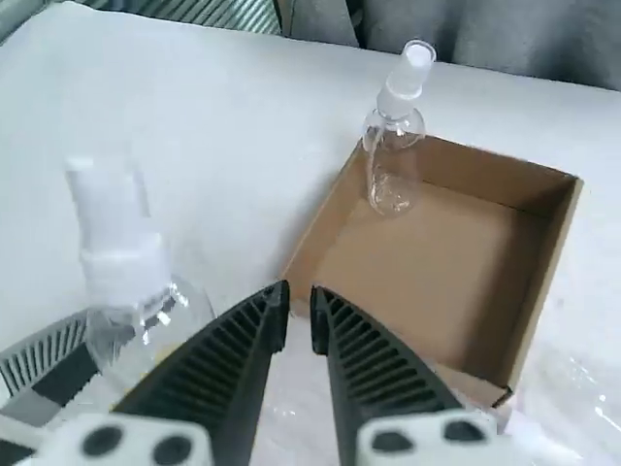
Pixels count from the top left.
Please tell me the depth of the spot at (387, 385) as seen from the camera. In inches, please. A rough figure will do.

4 in

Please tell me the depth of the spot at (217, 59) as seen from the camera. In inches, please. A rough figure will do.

19 in

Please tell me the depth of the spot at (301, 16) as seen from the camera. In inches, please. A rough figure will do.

18 in

